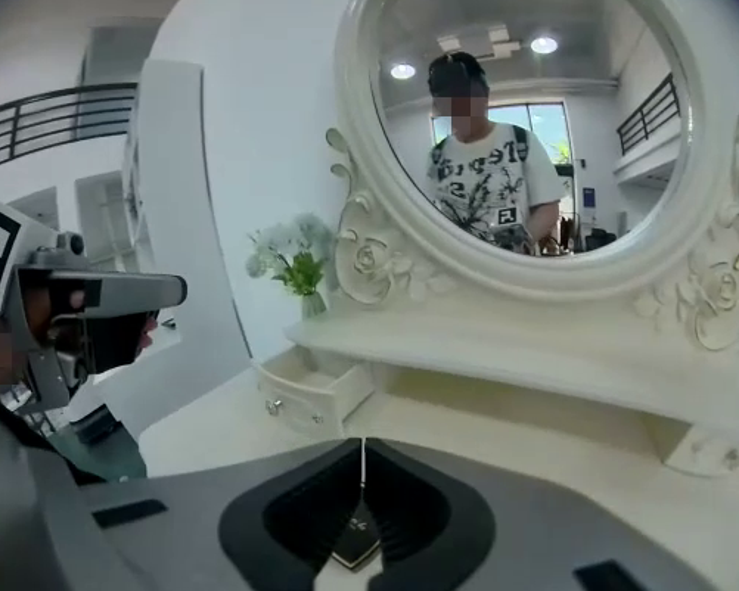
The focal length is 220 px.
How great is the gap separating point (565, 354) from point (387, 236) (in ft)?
0.94

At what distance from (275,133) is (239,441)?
649mm

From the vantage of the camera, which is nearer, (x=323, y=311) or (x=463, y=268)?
(x=463, y=268)

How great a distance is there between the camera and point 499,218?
0.27 m

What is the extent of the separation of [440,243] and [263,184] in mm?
514

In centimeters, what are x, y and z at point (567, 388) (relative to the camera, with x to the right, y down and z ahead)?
(18.6, 7.9, 15.7)

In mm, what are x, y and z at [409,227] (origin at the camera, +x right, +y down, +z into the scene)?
(56, -96, 310)

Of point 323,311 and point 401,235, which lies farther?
point 323,311

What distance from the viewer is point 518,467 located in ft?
0.53

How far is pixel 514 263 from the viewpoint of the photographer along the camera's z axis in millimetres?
248

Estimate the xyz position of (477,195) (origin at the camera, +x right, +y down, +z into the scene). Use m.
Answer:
(0.146, -0.140, 0.283)

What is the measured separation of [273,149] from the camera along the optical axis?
49.6cm

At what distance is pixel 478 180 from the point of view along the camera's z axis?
0.916ft

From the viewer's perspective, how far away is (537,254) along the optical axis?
9.62 inches

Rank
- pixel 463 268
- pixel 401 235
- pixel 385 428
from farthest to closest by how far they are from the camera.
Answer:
1. pixel 401 235
2. pixel 463 268
3. pixel 385 428

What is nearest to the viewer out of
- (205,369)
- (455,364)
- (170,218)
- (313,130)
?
(455,364)

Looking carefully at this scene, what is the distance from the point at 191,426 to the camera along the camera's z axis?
10.01 inches

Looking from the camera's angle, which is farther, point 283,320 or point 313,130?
point 283,320

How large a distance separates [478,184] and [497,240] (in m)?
0.08

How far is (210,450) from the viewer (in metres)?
0.21

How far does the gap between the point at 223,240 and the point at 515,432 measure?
0.99m

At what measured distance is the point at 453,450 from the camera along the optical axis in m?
0.20

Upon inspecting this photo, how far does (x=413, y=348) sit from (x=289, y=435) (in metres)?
0.19
